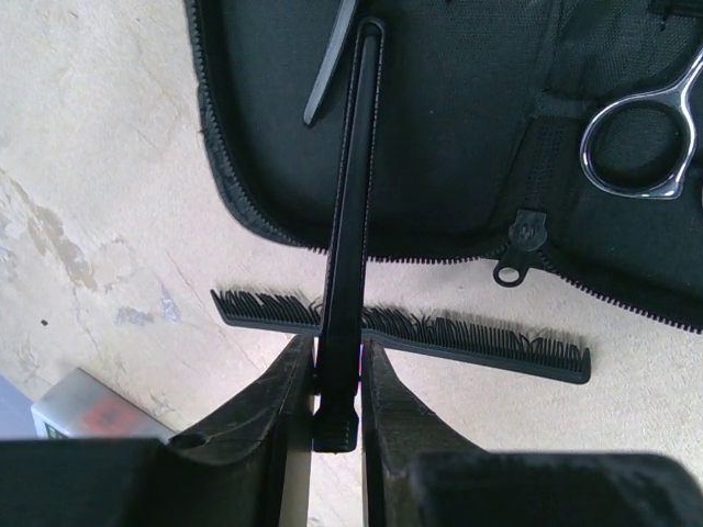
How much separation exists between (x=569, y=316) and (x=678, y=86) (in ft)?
0.269

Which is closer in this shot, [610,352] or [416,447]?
[416,447]

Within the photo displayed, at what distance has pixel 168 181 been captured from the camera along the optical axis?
0.209 m

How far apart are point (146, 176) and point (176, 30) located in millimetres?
72

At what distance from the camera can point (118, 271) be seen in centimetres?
26.9

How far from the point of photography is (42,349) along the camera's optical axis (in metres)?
0.387

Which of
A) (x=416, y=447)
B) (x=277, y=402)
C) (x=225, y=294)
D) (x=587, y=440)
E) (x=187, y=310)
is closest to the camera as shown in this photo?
(x=416, y=447)

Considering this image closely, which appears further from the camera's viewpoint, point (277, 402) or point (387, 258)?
point (387, 258)

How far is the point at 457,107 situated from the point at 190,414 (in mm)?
296

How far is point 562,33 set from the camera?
0.362 ft

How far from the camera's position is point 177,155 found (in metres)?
0.198

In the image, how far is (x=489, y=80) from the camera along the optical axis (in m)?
0.124

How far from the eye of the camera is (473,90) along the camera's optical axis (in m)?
0.126

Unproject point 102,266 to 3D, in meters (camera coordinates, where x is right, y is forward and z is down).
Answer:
(-0.143, 0.274, 0.002)

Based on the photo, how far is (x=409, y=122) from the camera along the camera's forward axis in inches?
5.41

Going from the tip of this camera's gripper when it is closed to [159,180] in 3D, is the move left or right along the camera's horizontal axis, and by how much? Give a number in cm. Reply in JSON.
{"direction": "left", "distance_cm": 8.1}

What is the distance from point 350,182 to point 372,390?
5.4 centimetres

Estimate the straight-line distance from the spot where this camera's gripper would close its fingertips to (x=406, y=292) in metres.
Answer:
0.049

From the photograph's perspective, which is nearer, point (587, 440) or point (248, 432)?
point (248, 432)

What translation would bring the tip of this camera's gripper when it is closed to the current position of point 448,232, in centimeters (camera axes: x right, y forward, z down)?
(3.5, 0.4, -3.6)

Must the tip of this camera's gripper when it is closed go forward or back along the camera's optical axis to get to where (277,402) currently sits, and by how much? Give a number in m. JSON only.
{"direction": "back", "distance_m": 0.059}

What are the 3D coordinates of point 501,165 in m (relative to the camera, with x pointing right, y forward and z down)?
(0.043, 0.135, -0.028)

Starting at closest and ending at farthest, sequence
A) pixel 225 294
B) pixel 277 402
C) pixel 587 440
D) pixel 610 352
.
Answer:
pixel 277 402, pixel 610 352, pixel 587 440, pixel 225 294

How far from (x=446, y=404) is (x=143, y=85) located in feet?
0.611

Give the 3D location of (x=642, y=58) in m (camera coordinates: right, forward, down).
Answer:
(0.067, 0.105, -0.047)

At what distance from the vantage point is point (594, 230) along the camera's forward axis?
13.3 cm

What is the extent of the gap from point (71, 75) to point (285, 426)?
19.0 centimetres
